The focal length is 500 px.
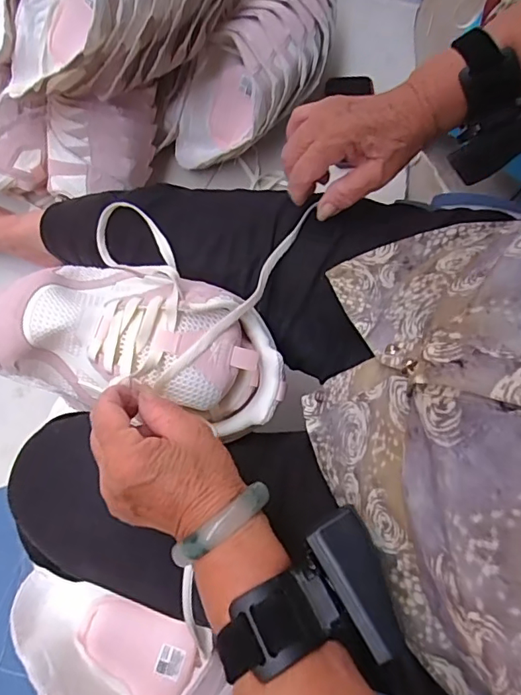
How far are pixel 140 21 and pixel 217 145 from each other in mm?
234

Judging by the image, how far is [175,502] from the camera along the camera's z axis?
0.29 meters

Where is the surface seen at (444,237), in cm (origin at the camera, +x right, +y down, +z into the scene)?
(14.5, -8.8, 39.3)

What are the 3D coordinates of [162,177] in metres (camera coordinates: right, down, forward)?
(-0.160, -0.278, 0.778)

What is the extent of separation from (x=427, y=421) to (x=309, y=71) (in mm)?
669

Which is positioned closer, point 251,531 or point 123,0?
point 251,531

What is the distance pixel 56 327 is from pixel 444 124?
0.32 m

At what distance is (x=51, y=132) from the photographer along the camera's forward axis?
2.248ft

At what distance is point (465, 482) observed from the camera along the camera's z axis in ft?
0.70

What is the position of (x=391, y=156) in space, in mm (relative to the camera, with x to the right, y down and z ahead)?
(95, -139, 352)

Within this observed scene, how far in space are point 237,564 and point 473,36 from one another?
37.6 centimetres

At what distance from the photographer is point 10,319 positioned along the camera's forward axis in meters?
0.36

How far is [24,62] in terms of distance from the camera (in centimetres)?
60.6

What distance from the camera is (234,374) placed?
0.39 meters

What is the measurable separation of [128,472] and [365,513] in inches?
5.78

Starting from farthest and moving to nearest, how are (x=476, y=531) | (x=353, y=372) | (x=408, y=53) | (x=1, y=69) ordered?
1. (x=408, y=53)
2. (x=1, y=69)
3. (x=353, y=372)
4. (x=476, y=531)

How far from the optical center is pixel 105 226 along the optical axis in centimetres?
45.3

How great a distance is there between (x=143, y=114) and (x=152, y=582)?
2.066 feet

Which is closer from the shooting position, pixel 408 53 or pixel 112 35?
pixel 112 35

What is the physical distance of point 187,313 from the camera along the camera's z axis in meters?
0.37

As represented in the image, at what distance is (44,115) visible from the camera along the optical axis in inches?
27.82

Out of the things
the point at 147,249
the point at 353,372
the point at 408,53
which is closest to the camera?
the point at 353,372

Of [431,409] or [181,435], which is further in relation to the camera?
[181,435]
